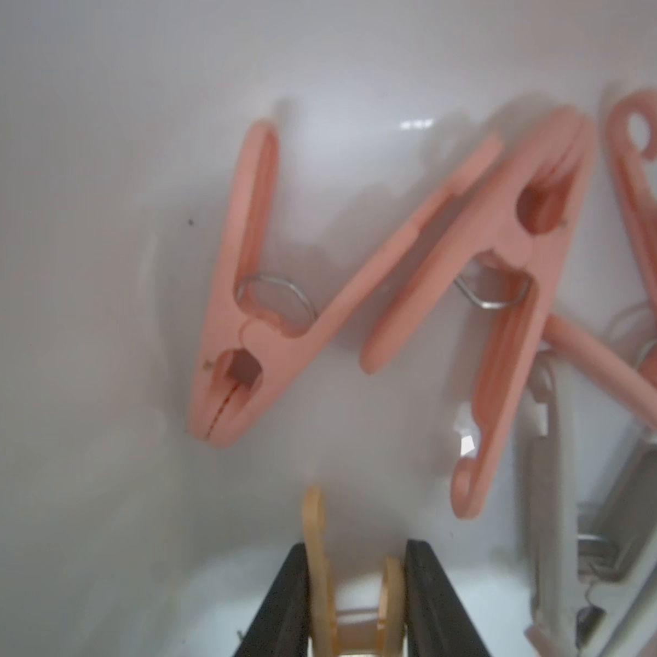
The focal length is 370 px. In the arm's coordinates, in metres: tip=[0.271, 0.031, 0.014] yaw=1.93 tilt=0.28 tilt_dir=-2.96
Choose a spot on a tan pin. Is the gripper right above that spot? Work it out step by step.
Tan pin: pixel (320, 575)
Going straight down, the gripper lands at: (360, 558)
Offset right in the picture ≈ -0.010 m
Offset up in the picture ≈ 0.003 m
Picture right, in the arm's axes = (cos(yaw), sin(yaw)) = (cos(1.93), sin(1.93)) = (-0.352, 0.936)
Picture up, in the arm's axes = (-sin(yaw), cos(yaw)) = (-0.936, -0.352)
Move = offset right × picture right + offset up × picture up = -0.010 × (-0.352, 0.936) + 0.003 × (-0.936, -0.352) = (0.001, -0.010) m
Target = tip + move = (0.271, 0.031) + (0.001, -0.010) = (0.272, 0.021) m
Length of the move = √(0.001² + (-0.010)²) = 0.010 m
Lined up (within 0.02 m)? 0.010 < 0.02, so yes
